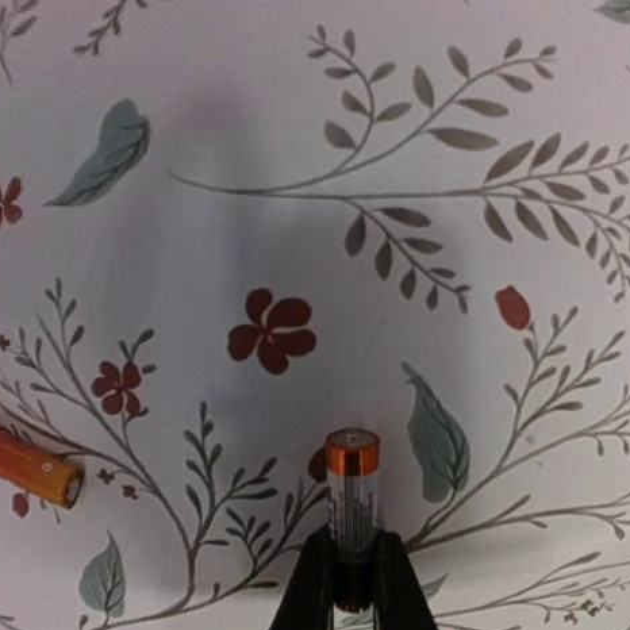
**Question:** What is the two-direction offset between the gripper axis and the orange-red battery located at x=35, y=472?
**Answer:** Correction is 7.0 centimeters to the left and 2.1 centimeters up.

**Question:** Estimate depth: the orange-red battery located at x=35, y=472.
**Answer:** It's 8.2 centimeters away.

